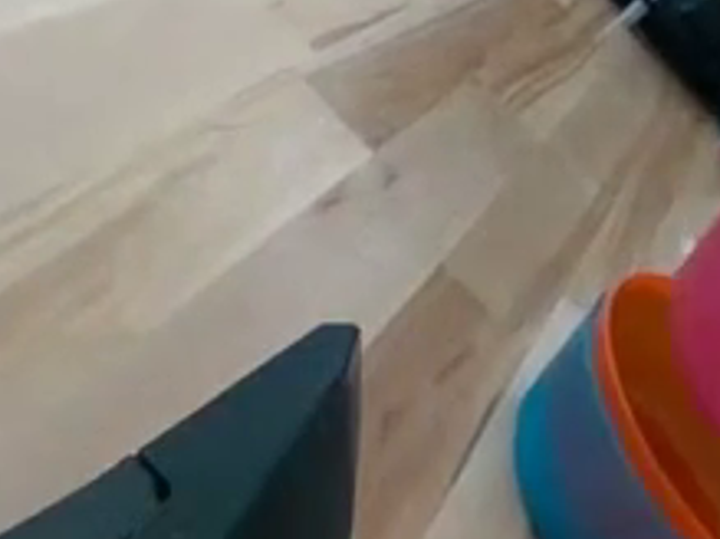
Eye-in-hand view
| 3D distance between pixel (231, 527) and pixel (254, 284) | 24.7 centimeters |
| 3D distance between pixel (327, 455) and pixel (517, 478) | 24.6 centimeters |
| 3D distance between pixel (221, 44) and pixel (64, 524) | 31.7 centimeters |
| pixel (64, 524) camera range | 7.0 centimeters |
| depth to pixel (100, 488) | 7.5 centimeters |
